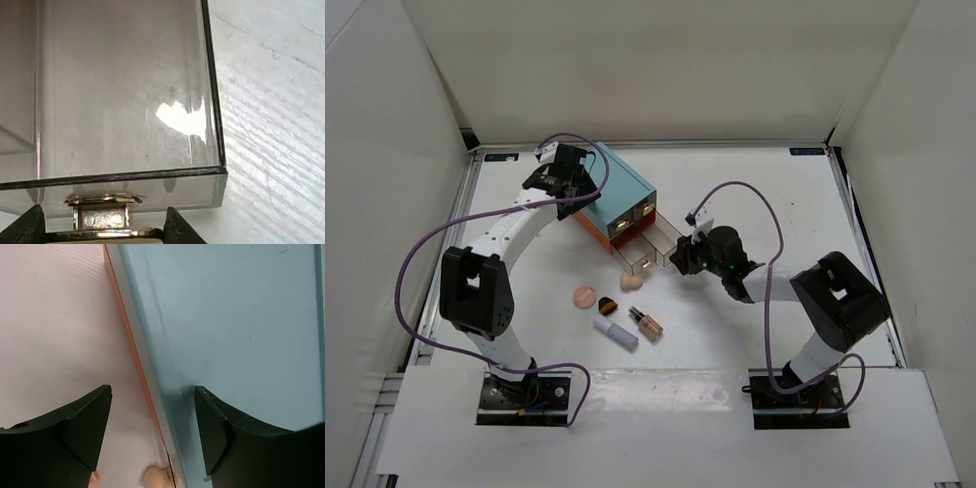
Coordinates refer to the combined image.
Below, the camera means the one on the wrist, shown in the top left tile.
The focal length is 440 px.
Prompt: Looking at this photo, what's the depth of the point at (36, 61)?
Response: Roughly 209 millimeters.

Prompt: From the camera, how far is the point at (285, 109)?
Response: Roughly 191 millimeters.

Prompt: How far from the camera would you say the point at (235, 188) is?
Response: Roughly 182 millimeters.

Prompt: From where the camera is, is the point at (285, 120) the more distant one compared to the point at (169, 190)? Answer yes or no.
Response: Yes.

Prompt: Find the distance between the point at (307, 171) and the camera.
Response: Roughly 182 millimeters.

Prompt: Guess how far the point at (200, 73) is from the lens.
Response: Roughly 200 millimeters.

